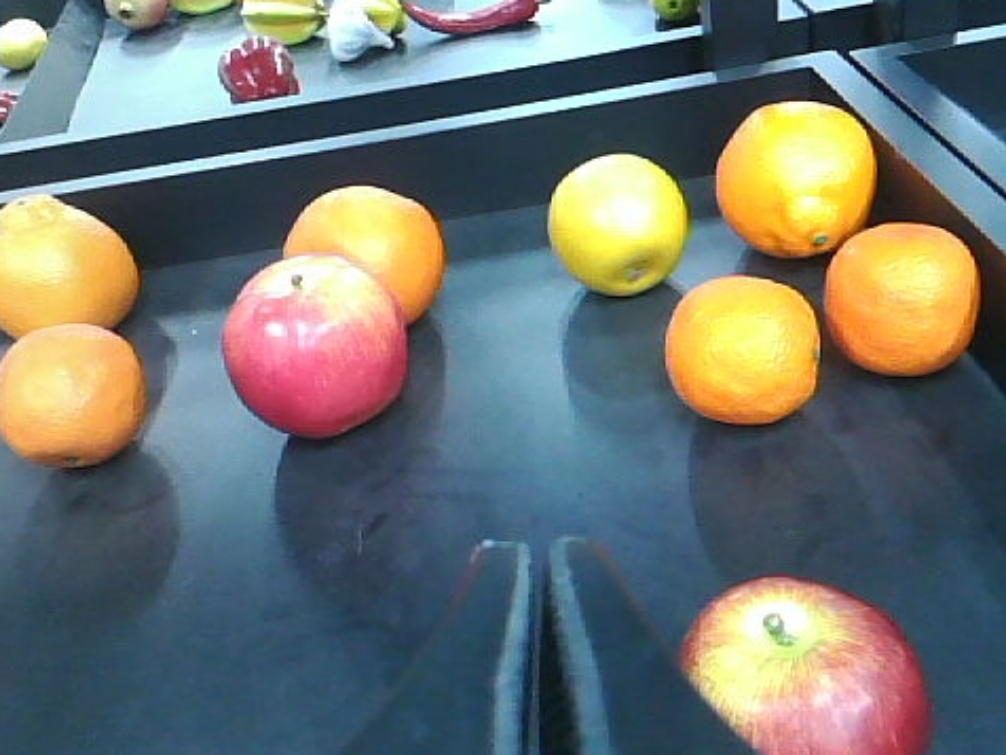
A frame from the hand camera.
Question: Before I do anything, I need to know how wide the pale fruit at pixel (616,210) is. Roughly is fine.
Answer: about 8 cm

